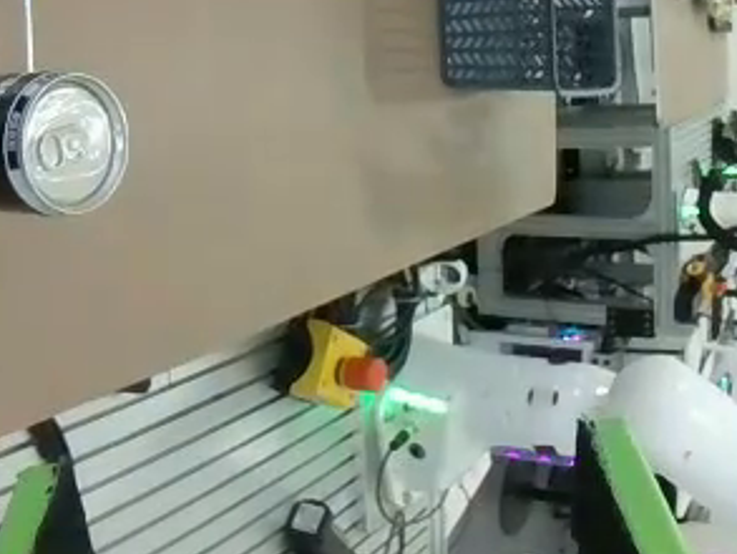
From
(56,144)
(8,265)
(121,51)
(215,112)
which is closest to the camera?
(56,144)

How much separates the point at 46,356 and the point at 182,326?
0.12 metres

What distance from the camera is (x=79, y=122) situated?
0.33 m

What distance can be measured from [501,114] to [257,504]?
524 mm

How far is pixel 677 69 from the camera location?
109.71 inches

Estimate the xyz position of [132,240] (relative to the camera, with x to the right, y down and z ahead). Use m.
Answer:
(-0.149, -0.022, 0.560)

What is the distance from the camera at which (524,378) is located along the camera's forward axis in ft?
3.43

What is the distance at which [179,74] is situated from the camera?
1.917 ft

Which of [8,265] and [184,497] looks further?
[184,497]

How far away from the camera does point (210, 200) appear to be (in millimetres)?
623

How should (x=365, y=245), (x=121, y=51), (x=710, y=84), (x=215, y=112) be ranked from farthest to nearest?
(x=710, y=84)
(x=365, y=245)
(x=215, y=112)
(x=121, y=51)

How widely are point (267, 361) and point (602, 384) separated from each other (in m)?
0.38

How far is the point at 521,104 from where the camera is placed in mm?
1099

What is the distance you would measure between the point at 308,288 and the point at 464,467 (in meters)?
0.47

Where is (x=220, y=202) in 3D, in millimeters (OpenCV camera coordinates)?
(-105, -52, 633)

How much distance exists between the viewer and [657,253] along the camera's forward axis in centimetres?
268.4

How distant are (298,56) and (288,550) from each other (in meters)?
0.56

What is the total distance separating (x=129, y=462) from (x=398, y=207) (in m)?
0.34

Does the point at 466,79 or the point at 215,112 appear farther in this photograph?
the point at 466,79

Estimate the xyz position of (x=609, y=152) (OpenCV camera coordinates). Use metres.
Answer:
(0.858, -0.430, 3.117)

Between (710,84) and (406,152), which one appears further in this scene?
(710,84)

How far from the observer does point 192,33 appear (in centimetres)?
59.0

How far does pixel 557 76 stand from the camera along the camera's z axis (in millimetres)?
883
